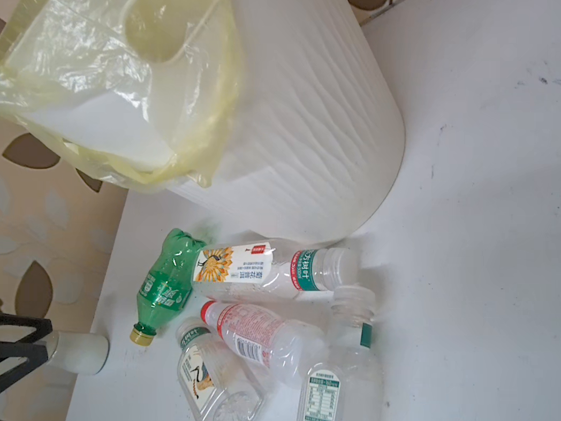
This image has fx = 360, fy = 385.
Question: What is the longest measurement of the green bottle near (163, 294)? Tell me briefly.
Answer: Looks like 162 mm.

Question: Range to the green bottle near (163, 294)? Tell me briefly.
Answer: 497 mm from the camera.

